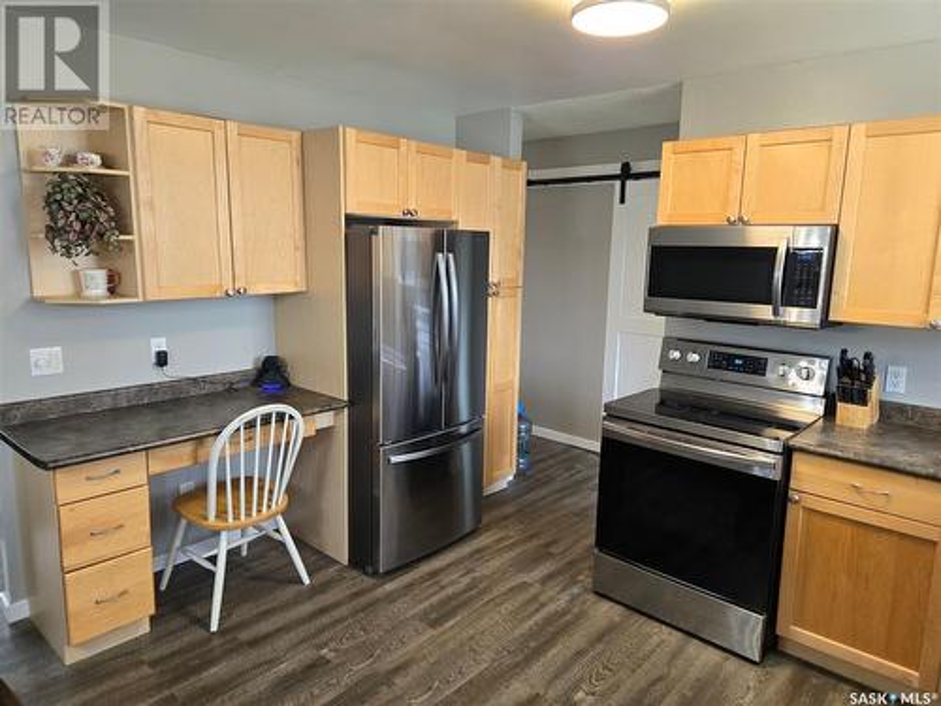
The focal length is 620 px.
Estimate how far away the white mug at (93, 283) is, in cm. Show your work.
Endpoints: (78, 283), (109, 283)
Physical size ≈ 12.8 cm
Apparent size = 109 - 78 = 31 px
Distance = focal length × physical size / apparent size = 620 × 12.8 / 31 = 256.0 cm
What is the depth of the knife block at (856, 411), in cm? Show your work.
Endpoints: (876, 375), (876, 423)
Physical size ≈ 19.7 cm
Apparent size = 423 - 375 = 48 px
Distance = focal length × physical size / apparent size = 620 × 19.7 / 48 = 254.5 cm
